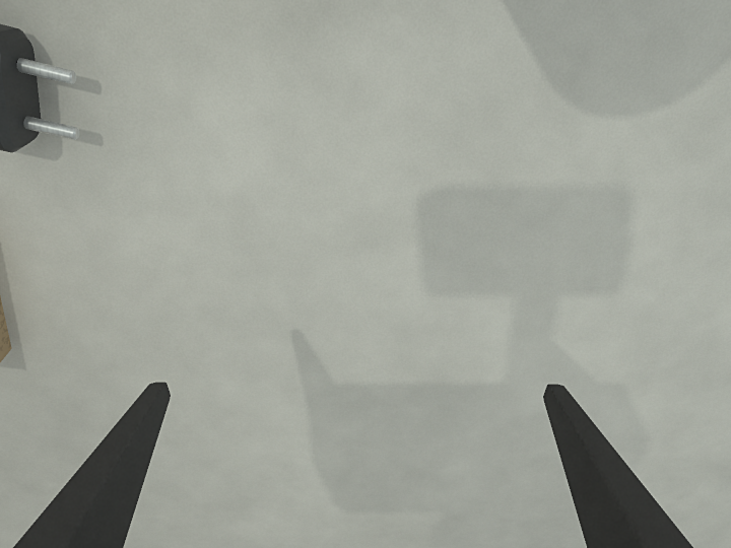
[request] From the jaws, how far left or right is pixel (x=670, y=179)?
[reply] Right: 0.130 meters
[request] Say whether the arm needs to shift left or right to align with pixel (x=391, y=476).
[reply] Right
[request] How far ahead of your fingertips is the plug at pixel (x=25, y=92), counting only the way the gripper faces?
[reply] Around 0.082 meters
